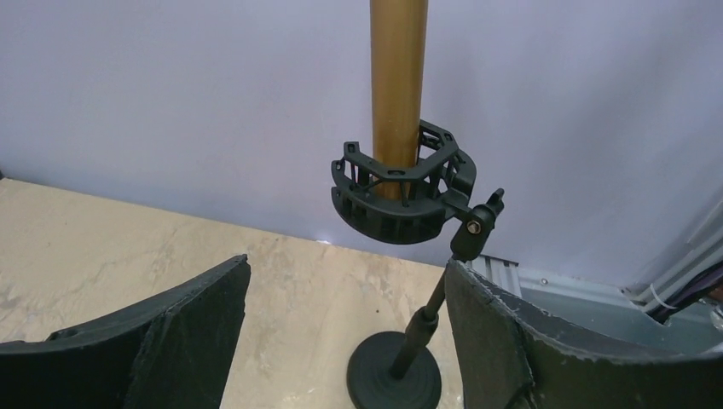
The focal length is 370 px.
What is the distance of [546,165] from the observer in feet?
1.479

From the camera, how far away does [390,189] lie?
22.8 centimetres

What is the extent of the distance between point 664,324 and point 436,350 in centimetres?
35.5

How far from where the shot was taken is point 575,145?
426mm

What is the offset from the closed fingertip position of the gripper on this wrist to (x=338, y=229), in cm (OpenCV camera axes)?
(-3.6, 0.9, 41.1)

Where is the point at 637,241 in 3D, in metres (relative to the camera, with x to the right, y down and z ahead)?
(0.377, 0.047, 0.505)

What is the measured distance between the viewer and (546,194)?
480mm

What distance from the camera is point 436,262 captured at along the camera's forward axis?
0.575m

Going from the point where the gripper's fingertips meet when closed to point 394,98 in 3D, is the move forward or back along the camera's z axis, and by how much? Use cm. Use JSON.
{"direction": "forward", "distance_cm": 7.8}

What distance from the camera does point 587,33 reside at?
347mm

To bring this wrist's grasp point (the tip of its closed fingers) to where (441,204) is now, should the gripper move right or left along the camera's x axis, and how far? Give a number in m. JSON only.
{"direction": "right", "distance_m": 0.055}

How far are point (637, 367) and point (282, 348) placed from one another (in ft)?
1.421

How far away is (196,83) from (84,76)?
14.5cm

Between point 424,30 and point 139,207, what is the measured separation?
517 mm

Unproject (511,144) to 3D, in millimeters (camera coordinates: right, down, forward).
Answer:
(173, -76, 439)

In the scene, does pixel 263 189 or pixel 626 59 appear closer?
pixel 626 59

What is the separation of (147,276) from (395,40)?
1.440ft

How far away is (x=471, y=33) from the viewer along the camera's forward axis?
0.360 metres

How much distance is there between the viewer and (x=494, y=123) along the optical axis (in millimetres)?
423

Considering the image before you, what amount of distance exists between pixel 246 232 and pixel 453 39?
381 mm

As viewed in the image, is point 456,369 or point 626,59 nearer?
point 626,59

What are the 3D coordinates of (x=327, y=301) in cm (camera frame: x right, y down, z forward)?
(-5.2, 12.4, 48.5)

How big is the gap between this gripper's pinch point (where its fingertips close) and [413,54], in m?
0.136

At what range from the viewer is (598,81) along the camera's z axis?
37.4 centimetres

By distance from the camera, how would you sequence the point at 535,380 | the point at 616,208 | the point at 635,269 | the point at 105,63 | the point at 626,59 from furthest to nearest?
the point at 635,269
the point at 616,208
the point at 105,63
the point at 626,59
the point at 535,380

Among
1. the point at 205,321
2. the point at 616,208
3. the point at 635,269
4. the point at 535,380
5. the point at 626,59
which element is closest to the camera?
the point at 535,380

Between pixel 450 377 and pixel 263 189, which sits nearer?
pixel 450 377
